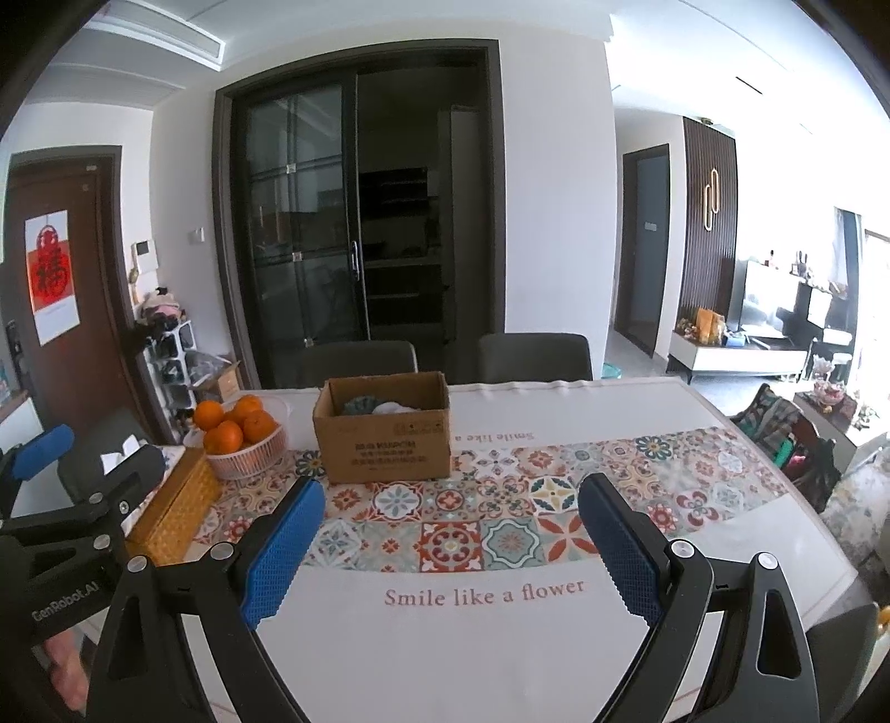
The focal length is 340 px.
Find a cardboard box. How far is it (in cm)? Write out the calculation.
Pixel: (369, 447)
Endpoints: (315, 431), (449, 424)
Apparent span = sqrt((449 - 315)^2 + (431 - 424)^2) = 134 px
Actual span ≈ 22.6 cm
Depth = focal length * actual span / apparent span = 340 * 22.6 / 134 = 57.3 cm
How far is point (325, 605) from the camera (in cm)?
37.5
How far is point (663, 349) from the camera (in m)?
2.732
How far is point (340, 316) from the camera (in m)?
1.805
